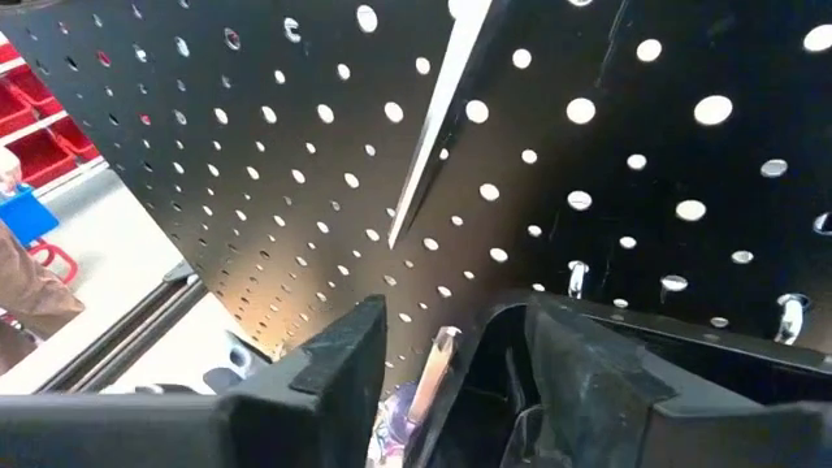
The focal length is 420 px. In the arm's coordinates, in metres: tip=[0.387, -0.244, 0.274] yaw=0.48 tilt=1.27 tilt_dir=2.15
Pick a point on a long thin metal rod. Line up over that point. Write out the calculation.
Long thin metal rod: at (429, 117)
Where the gripper would land: (476, 353)
Error right in the image ≈ 0.007 m (measured parallel to the ground, though from here the point appears left of the landing spot)
Error up in the image ≈ 0.019 m
Image right, in the arm's axes = (cos(yaw), sin(yaw)) = (cos(0.48), sin(0.48)) = (0.887, 0.462)
Image up, in the arm's axes = (-sin(yaw), cos(yaw)) = (-0.462, 0.887)
Move = error right × image right + error up × image up = 0.007 × (0.887, 0.462) + 0.019 × (-0.462, 0.887) = (-0.003, 0.020) m
New position = tip + move = (0.387, -0.244) + (-0.003, 0.020) = (0.384, -0.224) m
Distance to move = √((-0.003)² + 0.020²) = 0.02022 m
Lined up before the move (within 0.02 m)? 0.02022 ≥ 0.02, so no
